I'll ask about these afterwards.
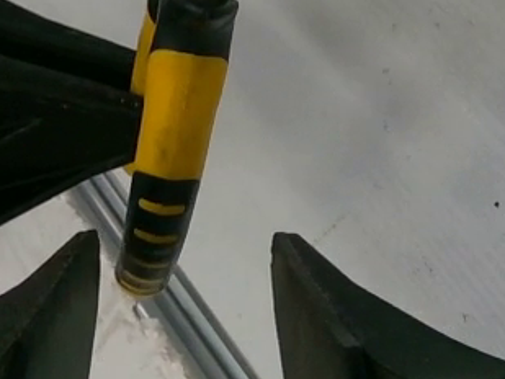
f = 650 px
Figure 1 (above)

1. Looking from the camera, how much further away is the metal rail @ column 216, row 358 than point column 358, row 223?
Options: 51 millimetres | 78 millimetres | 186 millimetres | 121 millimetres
78 millimetres
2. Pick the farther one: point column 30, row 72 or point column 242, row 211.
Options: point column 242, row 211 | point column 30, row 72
point column 242, row 211
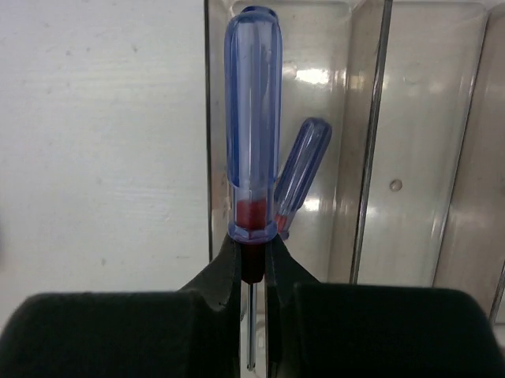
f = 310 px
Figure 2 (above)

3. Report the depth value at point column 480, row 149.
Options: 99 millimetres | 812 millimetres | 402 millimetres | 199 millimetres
199 millimetres
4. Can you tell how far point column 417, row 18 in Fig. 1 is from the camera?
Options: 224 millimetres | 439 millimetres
224 millimetres
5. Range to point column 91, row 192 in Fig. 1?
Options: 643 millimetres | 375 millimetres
375 millimetres
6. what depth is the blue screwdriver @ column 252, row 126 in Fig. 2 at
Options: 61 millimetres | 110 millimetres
110 millimetres
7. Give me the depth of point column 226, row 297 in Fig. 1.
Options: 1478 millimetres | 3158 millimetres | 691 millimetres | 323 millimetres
323 millimetres
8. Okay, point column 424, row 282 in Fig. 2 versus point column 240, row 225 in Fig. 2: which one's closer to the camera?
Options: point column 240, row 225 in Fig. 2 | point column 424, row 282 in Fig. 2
point column 240, row 225 in Fig. 2
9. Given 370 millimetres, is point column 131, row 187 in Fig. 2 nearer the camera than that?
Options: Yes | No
Yes
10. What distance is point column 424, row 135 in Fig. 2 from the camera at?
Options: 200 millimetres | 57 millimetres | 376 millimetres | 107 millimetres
200 millimetres
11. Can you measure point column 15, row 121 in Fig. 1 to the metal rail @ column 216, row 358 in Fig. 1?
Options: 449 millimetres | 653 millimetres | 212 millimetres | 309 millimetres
212 millimetres
